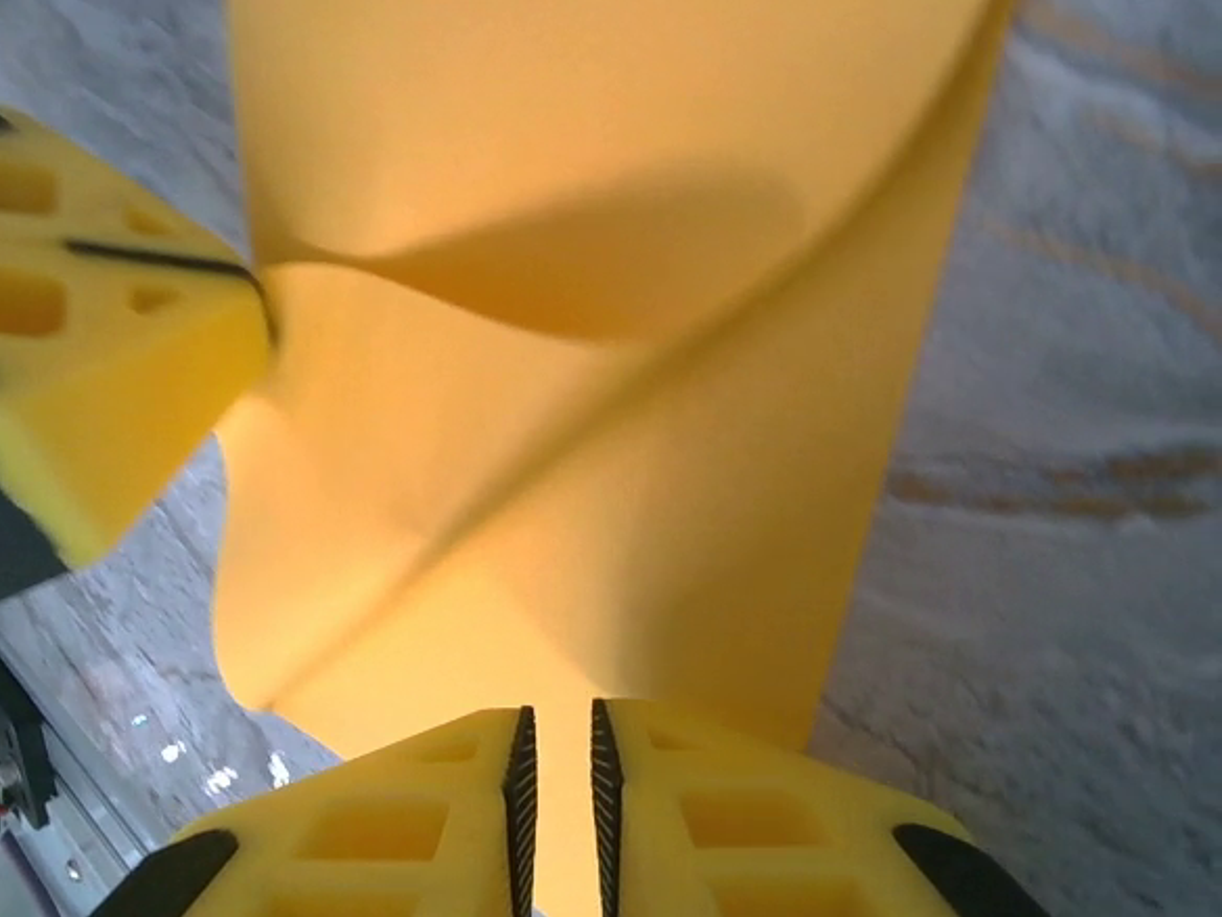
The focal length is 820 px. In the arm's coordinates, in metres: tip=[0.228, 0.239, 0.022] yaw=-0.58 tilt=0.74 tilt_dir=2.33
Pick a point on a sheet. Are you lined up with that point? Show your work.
Sheet: pixel (616, 139)
Where the gripper would land if it went straight down: (612, 705)
Offset right in the image ≈ 0.001 m
Offset up in the image ≈ 0.065 m
Image right, in the arm's axes = (cos(yaw), sin(yaw)) = (cos(-0.58), sin(-0.58)) = (0.836, -0.548)
Image up, in the arm's axes = (-sin(yaw), cos(yaw)) = (0.548, 0.836)
Move = offset right · image right + offset up · image up = 0.001 · (0.836, -0.548) + 0.065 · (0.548, 0.836) = (0.036, 0.054) m
Target = tip + move = (0.228, 0.239) + (0.036, 0.054) = (0.264, 0.293) m
Distance to move = √(0.036² + 0.054²) = 0.065 m
Lined up (within 0.02 m)? 0.065 ≥ 0.02, so no
